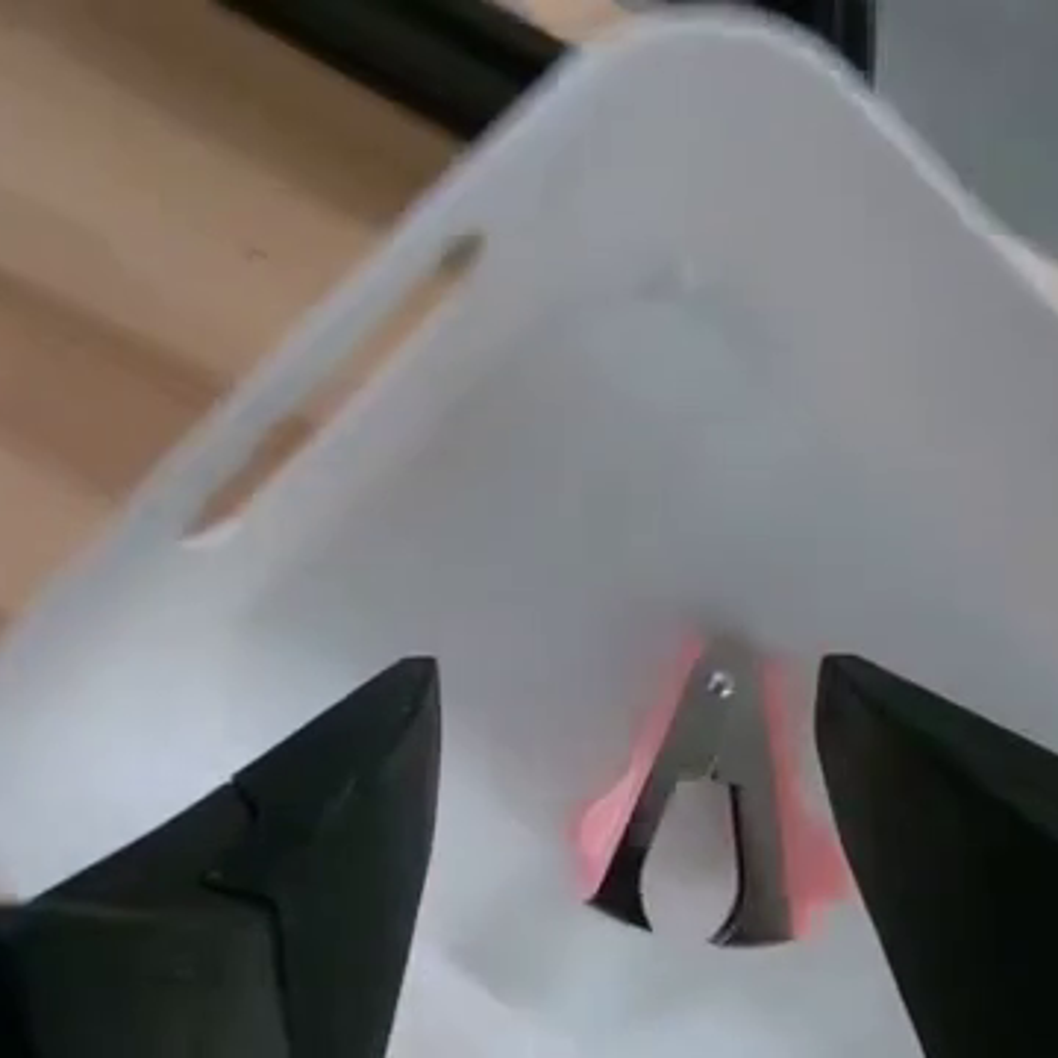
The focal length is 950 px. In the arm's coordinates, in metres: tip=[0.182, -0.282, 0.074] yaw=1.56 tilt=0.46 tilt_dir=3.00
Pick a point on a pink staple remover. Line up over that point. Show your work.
Pink staple remover: at (718, 742)
Going straight down, the gripper lands at: (581, 658)
Gap right in the image ≈ 0.027 m
Gap up in the image ≈ -0.016 m
Image right, in the arm's axes = (cos(yaw), sin(yaw)) = (cos(1.56), sin(1.56)) = (0.011, 1.000)
Image up, in the arm's axes = (-sin(yaw), cos(yaw)) = (-1.000, 0.011)
Move = gap right × image right + gap up × image up = 0.027 × (0.011, 1.000) + (-0.016) × (-1.000, 0.011) = (0.016, 0.027) m
Goal = tip + move = (0.182, -0.282) + (0.016, 0.027) = (0.198, -0.255) m
Distance to move = √(0.016² + 0.027²) = 0.031 m
Already lined up (within 0.02 m)? 0.031 ≥ 0.02, so no
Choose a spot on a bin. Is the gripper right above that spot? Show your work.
Bin: at (565, 383)
Going straight down, the gripper lands at: (581, 658)
Gap right in the image ≈ -0.004 m
Gap up in the image ≈ 0.053 m
Image right, in the arm's axes = (cos(yaw), sin(yaw)) = (cos(1.56), sin(1.56)) = (0.011, 1.000)
Image up, in the arm's axes = (-sin(yaw), cos(yaw)) = (-1.000, 0.011)
Move = gap right × image right + gap up × image up = -0.004 × (0.011, 1.000) + 0.053 × (-1.000, 0.011) = (-0.053, -0.003) m
Goal = tip + move = (0.182, -0.282) + (-0.053, -0.003) = (0.129, -0.285) m
Distance to move = √((-0.053)² + (-0.003)²) = 0.053 m
Lined up (within 0.02 m)? 0.053 ≥ 0.02, so no
